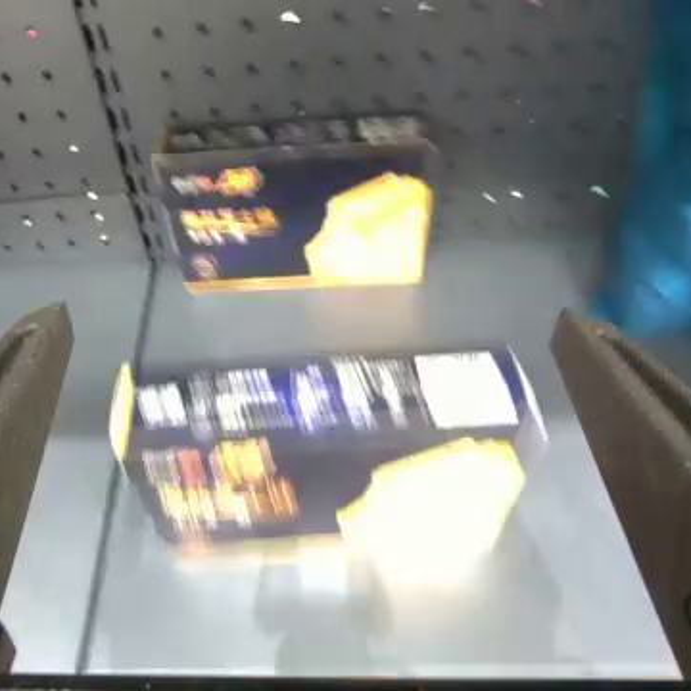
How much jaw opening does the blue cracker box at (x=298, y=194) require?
roughly 0.117m
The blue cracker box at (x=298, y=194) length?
Maybe 0.182m.
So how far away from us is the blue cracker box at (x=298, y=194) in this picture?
Looks like 0.424m.
